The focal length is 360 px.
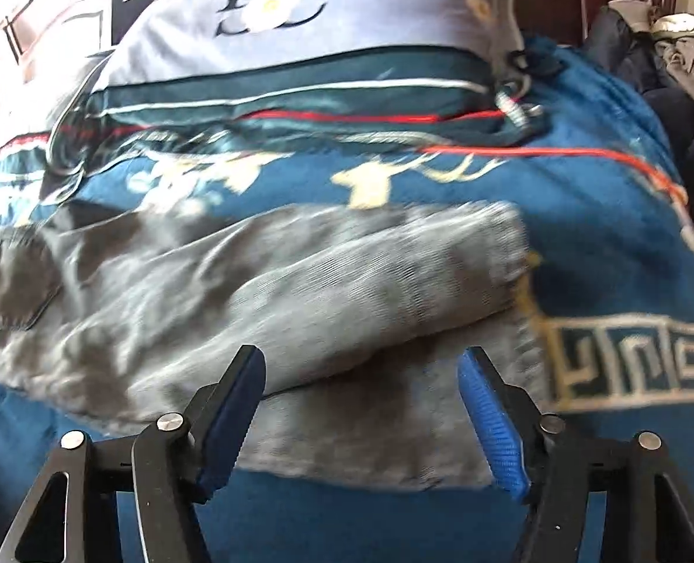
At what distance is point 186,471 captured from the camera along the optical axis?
0.064 m

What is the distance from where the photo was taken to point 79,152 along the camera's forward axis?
0.442 m

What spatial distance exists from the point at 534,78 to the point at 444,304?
1.160 feet

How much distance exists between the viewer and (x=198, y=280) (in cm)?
24.4

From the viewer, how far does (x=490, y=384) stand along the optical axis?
0.093 metres

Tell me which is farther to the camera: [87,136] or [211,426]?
[87,136]

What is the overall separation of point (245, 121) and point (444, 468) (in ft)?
1.372

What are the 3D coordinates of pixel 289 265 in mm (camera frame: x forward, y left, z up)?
(249, 40, 11)

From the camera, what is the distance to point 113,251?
0.895 ft

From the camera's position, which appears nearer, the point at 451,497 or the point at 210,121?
the point at 451,497

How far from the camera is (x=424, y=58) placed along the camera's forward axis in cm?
30.9

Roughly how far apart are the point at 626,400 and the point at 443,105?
11.86 inches

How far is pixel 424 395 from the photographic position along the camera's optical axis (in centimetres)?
18.4

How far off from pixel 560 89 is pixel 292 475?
47.1cm

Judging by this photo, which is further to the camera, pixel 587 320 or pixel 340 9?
pixel 340 9

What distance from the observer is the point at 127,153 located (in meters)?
0.432

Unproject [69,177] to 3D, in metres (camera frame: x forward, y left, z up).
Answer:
(0.441, 0.459, 0.160)
